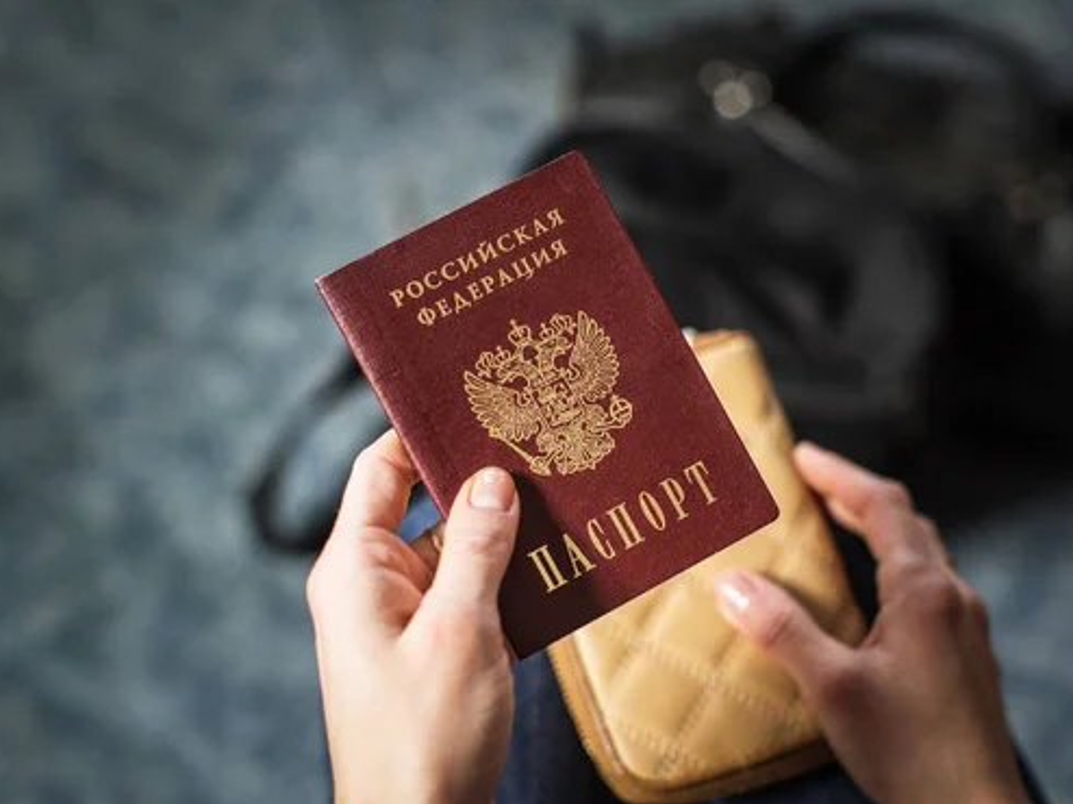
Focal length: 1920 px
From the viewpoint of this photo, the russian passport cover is 57 centimetres away.
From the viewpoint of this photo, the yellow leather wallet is 69 centimetres away.
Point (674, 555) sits 58 centimetres from the camera.
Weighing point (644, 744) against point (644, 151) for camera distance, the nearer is point (644, 744).
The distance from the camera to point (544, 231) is 57 centimetres.
